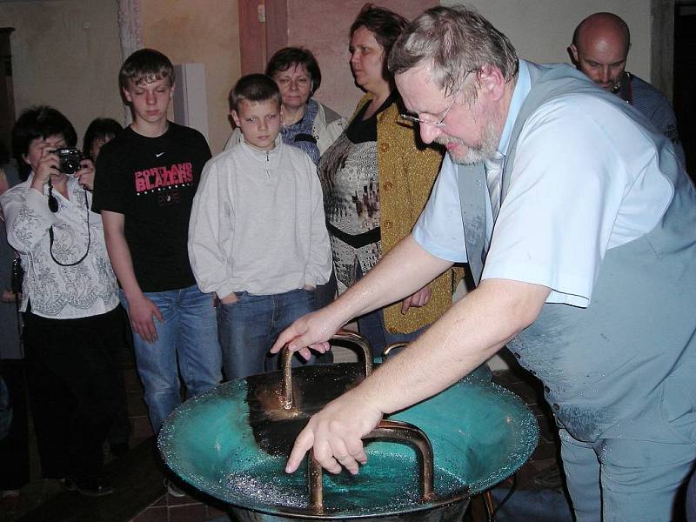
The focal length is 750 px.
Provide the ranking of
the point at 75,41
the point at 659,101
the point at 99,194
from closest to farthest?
the point at 99,194 → the point at 659,101 → the point at 75,41

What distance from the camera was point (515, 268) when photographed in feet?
4.58

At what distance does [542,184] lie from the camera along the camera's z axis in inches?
54.7

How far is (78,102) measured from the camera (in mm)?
8055

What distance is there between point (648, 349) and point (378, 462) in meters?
0.78

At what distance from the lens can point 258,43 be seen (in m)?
5.25

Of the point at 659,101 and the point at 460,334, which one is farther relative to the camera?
the point at 659,101

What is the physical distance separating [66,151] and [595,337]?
2334 millimetres

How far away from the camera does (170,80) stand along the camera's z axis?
3.23 m

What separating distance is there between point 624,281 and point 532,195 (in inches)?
13.6

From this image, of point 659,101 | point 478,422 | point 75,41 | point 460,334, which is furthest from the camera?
point 75,41

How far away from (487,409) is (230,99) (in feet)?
6.43

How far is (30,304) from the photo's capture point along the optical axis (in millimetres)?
3086

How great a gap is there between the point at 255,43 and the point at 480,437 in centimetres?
410

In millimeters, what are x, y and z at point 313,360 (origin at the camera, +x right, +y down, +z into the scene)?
(-163, 471, 3529)

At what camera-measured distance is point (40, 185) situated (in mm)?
3094

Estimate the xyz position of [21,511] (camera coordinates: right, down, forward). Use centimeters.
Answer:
(-142, 109, 325)

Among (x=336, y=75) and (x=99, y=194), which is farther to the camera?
(x=336, y=75)

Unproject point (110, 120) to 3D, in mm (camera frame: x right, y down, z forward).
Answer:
(-1366, -810, 4297)

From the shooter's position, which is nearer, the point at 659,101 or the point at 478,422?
the point at 478,422

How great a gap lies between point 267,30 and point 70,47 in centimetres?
433

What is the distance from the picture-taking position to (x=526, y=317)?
143 centimetres

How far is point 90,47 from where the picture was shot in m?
8.04
